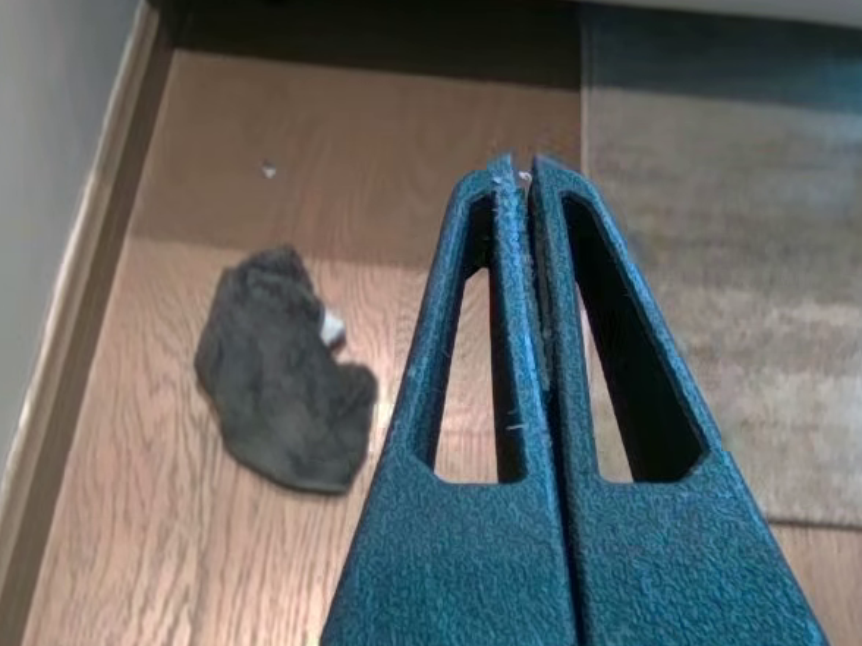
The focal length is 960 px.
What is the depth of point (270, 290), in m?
0.75
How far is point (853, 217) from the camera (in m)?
0.88
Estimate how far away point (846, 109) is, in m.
0.94
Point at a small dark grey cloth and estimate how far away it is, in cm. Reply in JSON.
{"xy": [293, 399], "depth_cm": 72.5}
